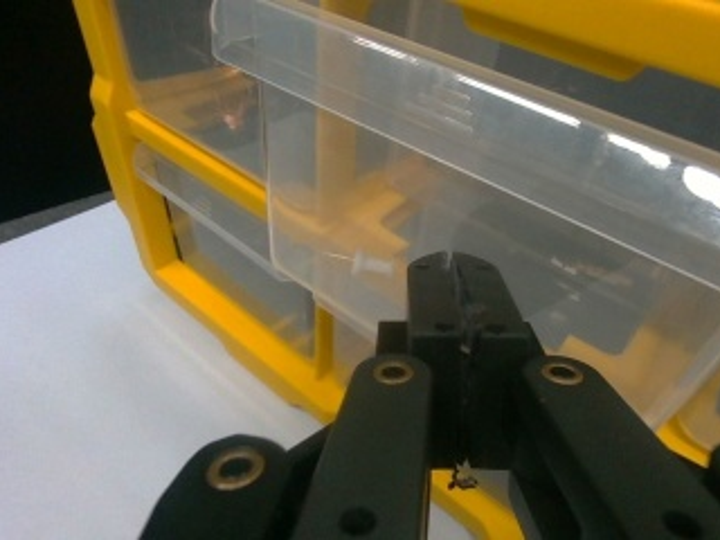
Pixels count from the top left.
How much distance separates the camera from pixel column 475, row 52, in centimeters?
That's 11 centimeters.
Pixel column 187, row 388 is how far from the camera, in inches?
10 inches from the camera.
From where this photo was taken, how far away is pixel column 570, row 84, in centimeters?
10 centimeters or so.
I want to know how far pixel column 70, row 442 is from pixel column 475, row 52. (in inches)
My estimate is 10 inches.
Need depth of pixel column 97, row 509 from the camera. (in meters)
0.22 meters, roughly.
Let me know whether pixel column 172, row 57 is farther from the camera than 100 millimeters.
yes
